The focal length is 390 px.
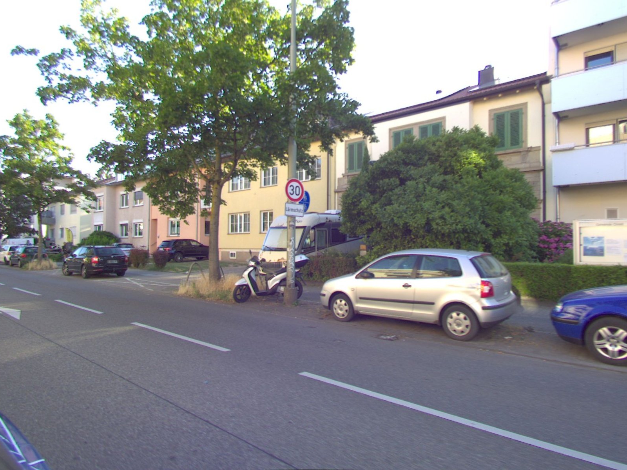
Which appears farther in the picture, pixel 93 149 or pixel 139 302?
pixel 93 149

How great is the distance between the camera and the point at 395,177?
485 inches

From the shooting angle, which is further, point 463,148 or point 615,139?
point 615,139

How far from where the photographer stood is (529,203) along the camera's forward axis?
12196 millimetres

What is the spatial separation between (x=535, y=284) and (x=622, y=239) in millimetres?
2130

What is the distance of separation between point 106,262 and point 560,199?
19305 millimetres

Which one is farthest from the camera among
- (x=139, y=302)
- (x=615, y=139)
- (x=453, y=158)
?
(x=615, y=139)

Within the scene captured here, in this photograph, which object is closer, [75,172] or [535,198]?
[535,198]

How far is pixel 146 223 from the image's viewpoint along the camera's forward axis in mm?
38012

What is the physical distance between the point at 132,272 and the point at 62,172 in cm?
795

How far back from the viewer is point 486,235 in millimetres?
10564

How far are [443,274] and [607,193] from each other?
11.9 metres

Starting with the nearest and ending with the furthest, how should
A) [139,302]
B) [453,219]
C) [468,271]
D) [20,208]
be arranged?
[468,271], [453,219], [139,302], [20,208]

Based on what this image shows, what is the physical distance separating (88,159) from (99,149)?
0.45 metres

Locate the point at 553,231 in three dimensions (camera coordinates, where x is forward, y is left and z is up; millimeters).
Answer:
(13043, -8042, 122)

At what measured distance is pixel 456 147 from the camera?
38.4ft

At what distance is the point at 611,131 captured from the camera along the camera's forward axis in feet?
48.4

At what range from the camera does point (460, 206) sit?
10.0 m

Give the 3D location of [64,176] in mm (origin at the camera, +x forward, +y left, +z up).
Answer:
(23780, 15081, 3445)

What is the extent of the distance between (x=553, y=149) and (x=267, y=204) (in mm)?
17198

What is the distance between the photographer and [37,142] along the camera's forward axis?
73.4ft

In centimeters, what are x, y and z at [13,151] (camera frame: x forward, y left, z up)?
(2369, 1816, 491)

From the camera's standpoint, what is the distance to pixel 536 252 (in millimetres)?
12034
